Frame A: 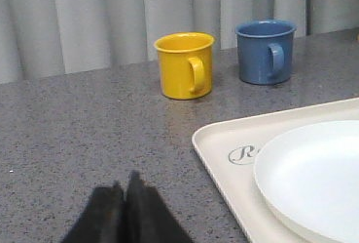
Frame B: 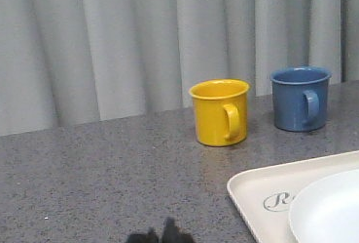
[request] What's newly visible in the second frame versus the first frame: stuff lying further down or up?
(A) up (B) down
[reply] A
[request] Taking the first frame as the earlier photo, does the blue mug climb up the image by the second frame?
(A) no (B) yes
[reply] A
